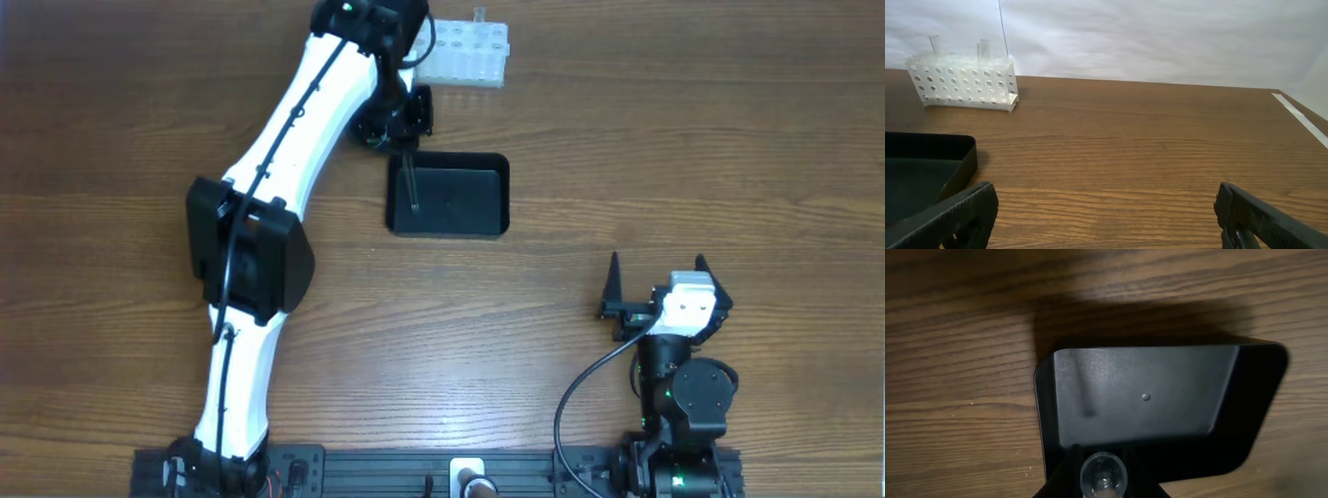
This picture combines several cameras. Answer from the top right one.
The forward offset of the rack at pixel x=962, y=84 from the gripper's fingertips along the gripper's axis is 33 cm.
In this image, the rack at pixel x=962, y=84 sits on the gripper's left.
